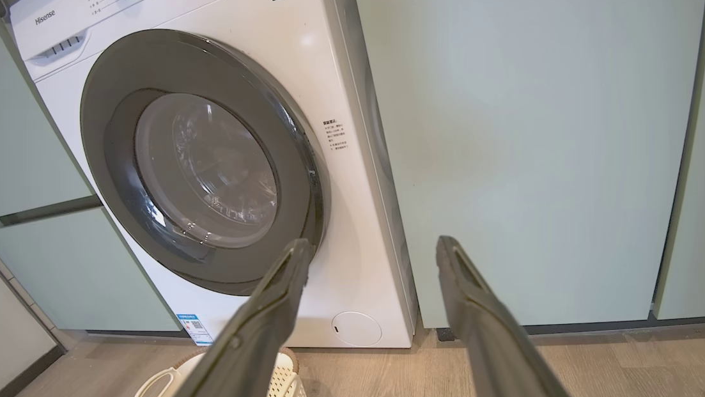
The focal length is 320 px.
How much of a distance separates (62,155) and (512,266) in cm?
93.7

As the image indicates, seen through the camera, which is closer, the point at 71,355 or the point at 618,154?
the point at 618,154

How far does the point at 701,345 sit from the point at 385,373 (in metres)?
0.633

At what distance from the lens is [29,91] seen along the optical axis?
0.609 meters

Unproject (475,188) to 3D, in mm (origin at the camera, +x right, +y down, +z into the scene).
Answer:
(199, -15, 493)

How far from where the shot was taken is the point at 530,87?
411 mm

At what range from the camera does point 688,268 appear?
472mm

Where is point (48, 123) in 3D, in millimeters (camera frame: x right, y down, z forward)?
(-619, -152, 639)

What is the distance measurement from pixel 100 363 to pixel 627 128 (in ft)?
4.848

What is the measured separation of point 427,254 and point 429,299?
111mm

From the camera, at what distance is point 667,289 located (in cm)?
49.8

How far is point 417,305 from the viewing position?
2.412 ft

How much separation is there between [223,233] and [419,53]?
0.529m

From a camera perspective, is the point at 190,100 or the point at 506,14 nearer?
the point at 506,14

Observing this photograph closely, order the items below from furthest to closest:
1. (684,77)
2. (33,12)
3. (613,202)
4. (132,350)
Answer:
1. (132,350)
2. (33,12)
3. (613,202)
4. (684,77)

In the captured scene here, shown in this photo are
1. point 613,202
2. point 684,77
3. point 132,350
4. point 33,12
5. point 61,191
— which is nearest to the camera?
point 684,77

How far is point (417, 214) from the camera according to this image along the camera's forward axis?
53.8 centimetres

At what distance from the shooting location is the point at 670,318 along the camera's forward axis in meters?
0.523

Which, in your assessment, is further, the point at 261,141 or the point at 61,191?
the point at 61,191

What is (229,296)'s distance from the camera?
753 mm

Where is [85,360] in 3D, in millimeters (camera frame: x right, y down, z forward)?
(-884, 539, 1045)

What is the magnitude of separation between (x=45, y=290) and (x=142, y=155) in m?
0.747

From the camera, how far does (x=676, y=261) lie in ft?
1.550
